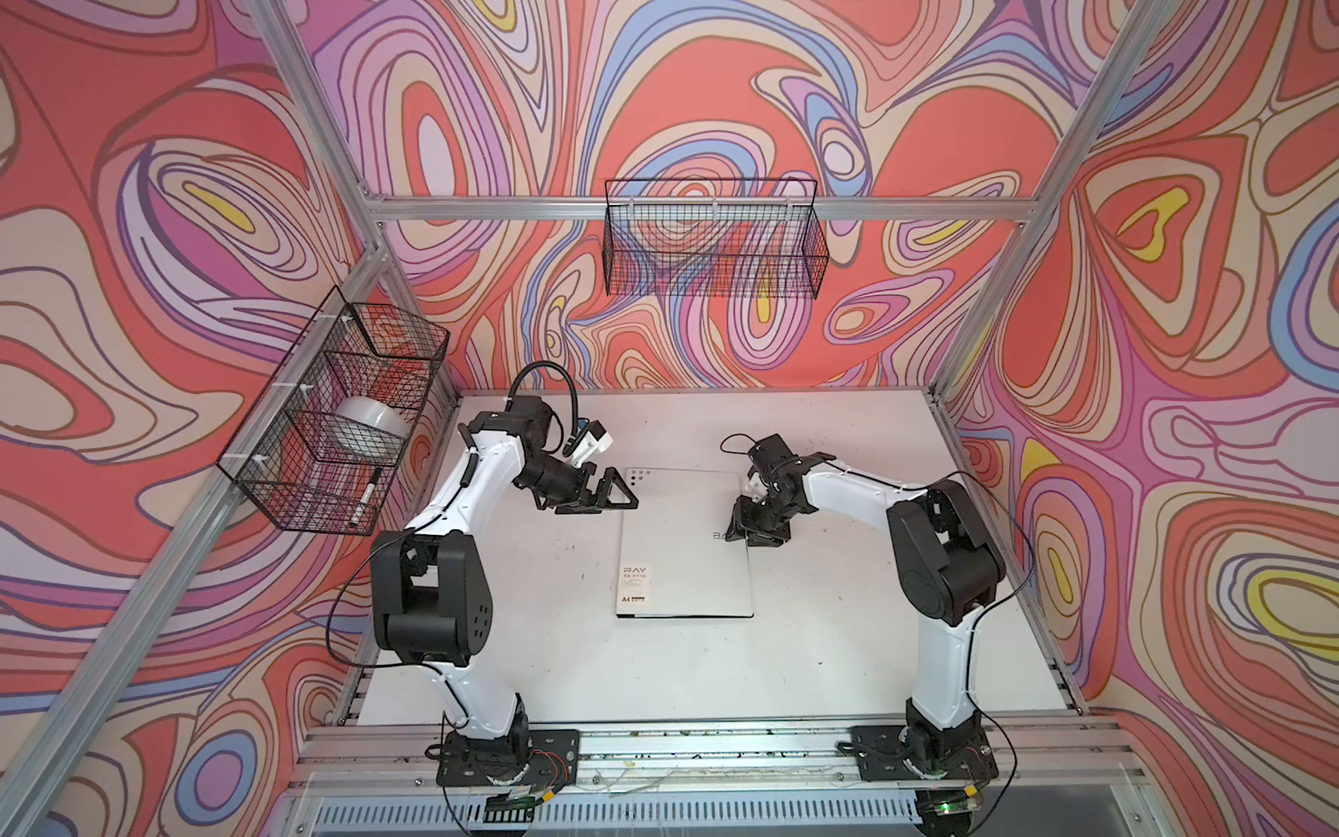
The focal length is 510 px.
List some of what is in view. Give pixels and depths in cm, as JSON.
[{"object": "white tape roll", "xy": [385, 420], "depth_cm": 75.0}]
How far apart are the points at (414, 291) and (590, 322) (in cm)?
36.0
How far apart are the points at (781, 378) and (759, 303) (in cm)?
22.2
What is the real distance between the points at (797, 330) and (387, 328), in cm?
85.3
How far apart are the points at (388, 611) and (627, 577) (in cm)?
47.7
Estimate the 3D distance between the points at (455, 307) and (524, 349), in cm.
16.7
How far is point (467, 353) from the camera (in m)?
1.191
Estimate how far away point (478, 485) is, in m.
0.551
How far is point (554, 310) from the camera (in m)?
1.114
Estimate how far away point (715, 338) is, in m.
1.188
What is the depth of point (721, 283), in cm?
108.2
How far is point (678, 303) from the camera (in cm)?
110.7
